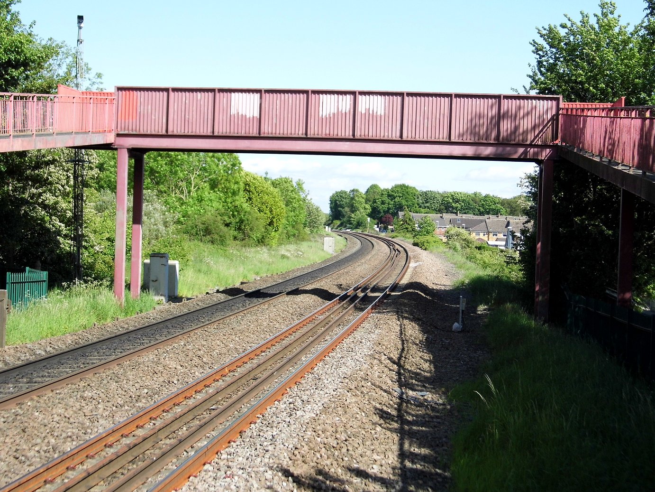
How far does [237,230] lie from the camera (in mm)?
41344

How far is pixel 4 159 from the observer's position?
1831 cm

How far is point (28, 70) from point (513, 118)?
15.2 metres

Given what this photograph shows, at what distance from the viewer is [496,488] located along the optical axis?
575 cm

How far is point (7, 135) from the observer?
513 inches

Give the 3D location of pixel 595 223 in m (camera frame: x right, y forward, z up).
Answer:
(7.91, 17.75, 0.67)

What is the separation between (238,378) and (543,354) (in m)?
5.15

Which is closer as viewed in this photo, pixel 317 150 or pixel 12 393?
pixel 12 393

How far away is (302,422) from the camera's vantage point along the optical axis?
7730mm

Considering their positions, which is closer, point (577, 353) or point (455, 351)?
point (577, 353)

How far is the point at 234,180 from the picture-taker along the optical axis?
44.5 metres

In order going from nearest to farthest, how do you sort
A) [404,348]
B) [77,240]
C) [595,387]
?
[595,387]
[404,348]
[77,240]

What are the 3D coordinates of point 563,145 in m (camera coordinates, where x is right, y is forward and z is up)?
(6.20, 15.77, 2.64)

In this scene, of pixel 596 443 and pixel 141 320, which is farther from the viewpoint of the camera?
pixel 141 320

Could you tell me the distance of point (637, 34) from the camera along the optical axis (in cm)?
2289

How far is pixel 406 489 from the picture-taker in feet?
20.3

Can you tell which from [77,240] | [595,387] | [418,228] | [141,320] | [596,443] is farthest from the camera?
[418,228]

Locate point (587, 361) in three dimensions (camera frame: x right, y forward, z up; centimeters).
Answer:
(403, 930, -179)

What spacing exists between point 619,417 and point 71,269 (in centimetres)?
2005

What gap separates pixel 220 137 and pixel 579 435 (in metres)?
13.0

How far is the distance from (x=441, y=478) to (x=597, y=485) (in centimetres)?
165

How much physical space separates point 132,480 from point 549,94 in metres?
22.0

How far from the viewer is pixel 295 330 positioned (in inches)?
576
